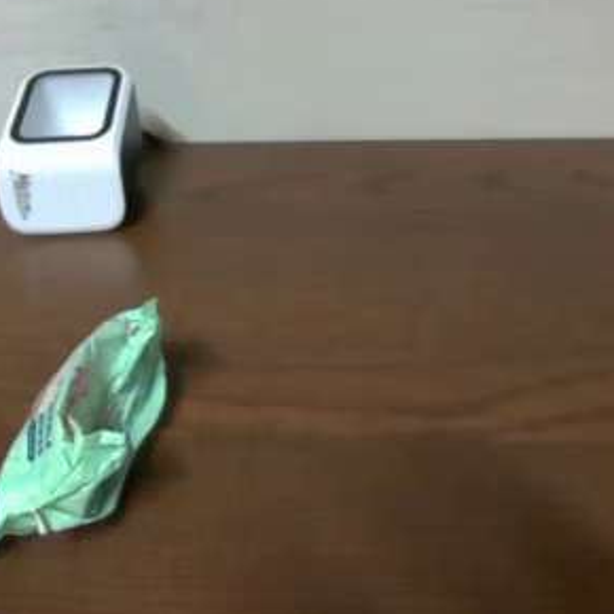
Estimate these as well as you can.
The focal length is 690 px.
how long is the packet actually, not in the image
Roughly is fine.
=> Approximately 11 centimeters
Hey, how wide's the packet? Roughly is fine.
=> Approximately 5 centimeters
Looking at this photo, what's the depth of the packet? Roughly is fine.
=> Approximately 29 centimeters
